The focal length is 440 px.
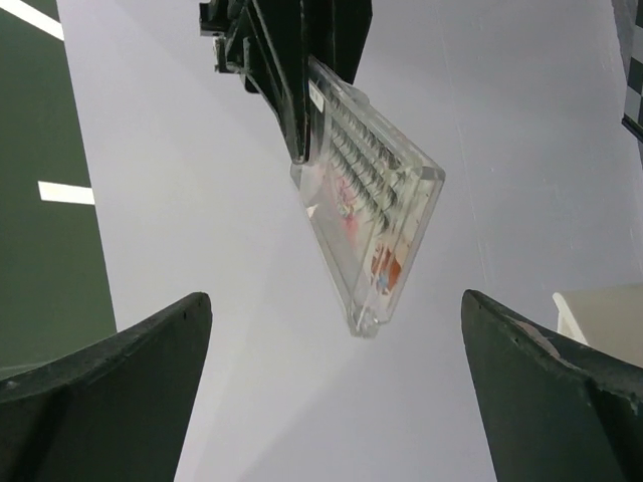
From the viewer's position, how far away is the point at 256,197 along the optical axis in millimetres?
771

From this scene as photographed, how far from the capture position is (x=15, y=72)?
1.86 meters

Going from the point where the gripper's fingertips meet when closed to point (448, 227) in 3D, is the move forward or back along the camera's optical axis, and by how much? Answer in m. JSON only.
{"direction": "forward", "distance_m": 0.543}

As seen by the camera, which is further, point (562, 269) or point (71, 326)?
point (71, 326)

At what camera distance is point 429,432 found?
28.02 inches

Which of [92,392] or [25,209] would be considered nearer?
[92,392]

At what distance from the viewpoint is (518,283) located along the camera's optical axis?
0.67 metres

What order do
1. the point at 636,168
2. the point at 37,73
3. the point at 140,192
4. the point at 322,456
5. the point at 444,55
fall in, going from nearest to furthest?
the point at 636,168 < the point at 444,55 < the point at 322,456 < the point at 140,192 < the point at 37,73

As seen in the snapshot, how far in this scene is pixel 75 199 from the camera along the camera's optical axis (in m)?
1.84

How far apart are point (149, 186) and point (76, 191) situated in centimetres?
122.7

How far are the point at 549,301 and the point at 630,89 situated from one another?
1.035 ft

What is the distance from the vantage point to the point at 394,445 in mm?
729

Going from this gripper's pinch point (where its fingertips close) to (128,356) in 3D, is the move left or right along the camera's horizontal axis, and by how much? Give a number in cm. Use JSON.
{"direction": "left", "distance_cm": 4.4}

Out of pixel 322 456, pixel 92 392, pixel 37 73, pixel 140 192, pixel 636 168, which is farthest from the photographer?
pixel 37 73

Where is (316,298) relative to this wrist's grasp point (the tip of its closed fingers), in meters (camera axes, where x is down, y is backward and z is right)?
(0.081, -0.603, -0.012)

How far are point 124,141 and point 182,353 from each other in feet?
2.71

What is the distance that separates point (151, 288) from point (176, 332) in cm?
78.2

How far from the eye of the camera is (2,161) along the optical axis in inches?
75.00

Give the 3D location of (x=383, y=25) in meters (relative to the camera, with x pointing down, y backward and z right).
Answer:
(-0.354, -0.708, 0.102)

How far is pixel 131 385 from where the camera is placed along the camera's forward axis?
91 millimetres

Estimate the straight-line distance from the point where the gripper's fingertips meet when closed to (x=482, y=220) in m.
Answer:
0.59

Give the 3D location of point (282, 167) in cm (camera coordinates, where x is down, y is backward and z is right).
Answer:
(-12.7, -75.6, -6.6)

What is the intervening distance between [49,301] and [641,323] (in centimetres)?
215.4

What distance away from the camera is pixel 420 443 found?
0.72 metres

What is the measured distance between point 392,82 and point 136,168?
0.50m

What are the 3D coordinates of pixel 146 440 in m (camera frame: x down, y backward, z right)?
(0.044, -0.098, -0.039)
